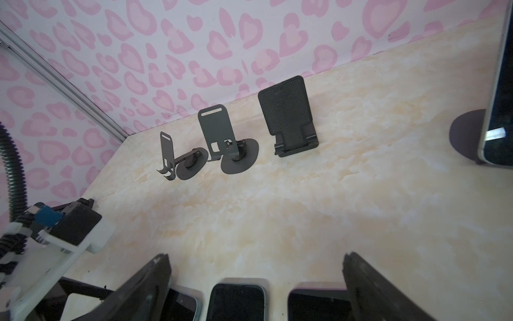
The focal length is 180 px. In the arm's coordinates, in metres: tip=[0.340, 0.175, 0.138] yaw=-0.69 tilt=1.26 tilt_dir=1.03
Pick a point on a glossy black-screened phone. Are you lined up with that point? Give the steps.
Glossy black-screened phone: pixel (310, 304)
Going straight down, the gripper lands at: (304, 300)
Gap right in the picture ≈ 0.005 m
Gap up in the picture ≈ -0.004 m
Picture right, in the arm's axes = (cos(yaw), sin(yaw)) = (cos(-0.69), sin(-0.69)) = (0.771, -0.637)
Picture up, in the arm's axes = (-sin(yaw), cos(yaw)) = (0.637, 0.771)
Move = gap right × picture right + gap up × picture up = 0.005 × (0.771, -0.637) + (-0.004) × (0.637, 0.771) = (0.001, -0.006) m
Target = tip + move = (0.340, 0.175) + (0.001, -0.006) = (0.341, 0.169) m
Length of the move = √(0.001² + (-0.006)²) = 0.006 m
Lined up (within 0.02 m)? 0.006 < 0.02, so yes
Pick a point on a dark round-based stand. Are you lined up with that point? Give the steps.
Dark round-based stand: pixel (232, 166)
Going straight down, the gripper lands at: (304, 300)
Gap right in the picture ≈ -0.101 m
Gap up in the picture ≈ 0.204 m
Picture right, in the arm's axes = (cos(yaw), sin(yaw)) = (cos(-0.69), sin(-0.69)) = (0.771, -0.637)
Picture up, in the arm's axes = (-sin(yaw), cos(yaw)) = (0.637, 0.771)
Move = gap right × picture right + gap up × picture up = -0.101 × (0.771, -0.637) + 0.204 × (0.637, 0.771) = (0.052, 0.222) m
Target = tip + move = (0.340, 0.175) + (0.052, 0.222) = (0.392, 0.397) m
Length of the move = √(0.052² + 0.222²) = 0.228 m
Lined up (within 0.02 m)? 0.228 ≥ 0.02, so no
